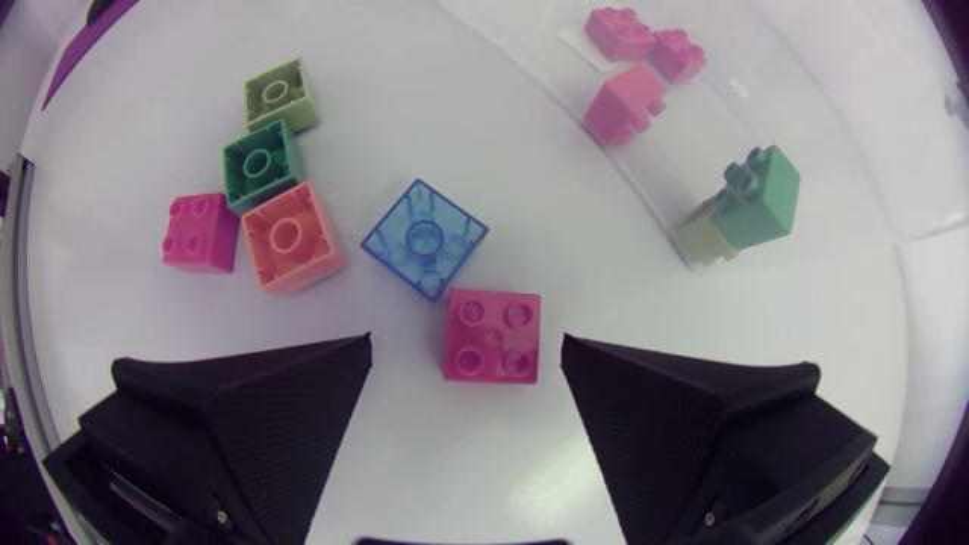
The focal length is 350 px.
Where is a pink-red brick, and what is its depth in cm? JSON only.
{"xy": [492, 333], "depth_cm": 11.1}
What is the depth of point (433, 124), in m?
0.151
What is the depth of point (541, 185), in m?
0.148
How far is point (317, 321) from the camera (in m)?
0.125
